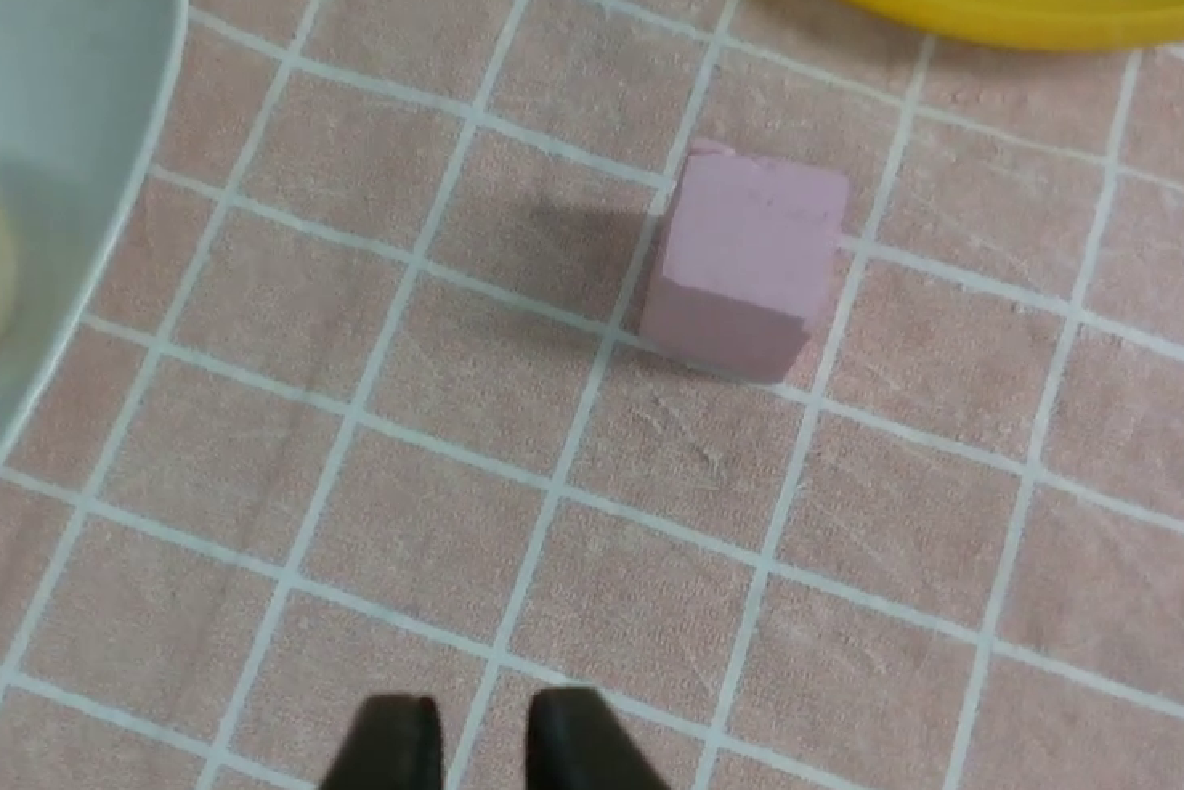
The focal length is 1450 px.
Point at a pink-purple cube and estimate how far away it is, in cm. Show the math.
Location: (753, 225)
Opposite edges: (721, 367), (773, 159)
Span in pixels = sqrt((773 - 721)^2 + (367 - 159)^2) = 214 px
True span ≈ 4.6 cm
Depth = focal length * true span / span in pixels = 1450 * 4.6 / 214 = 31.2 cm
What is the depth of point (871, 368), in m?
0.33
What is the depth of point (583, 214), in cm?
34.4
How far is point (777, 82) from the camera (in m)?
0.35
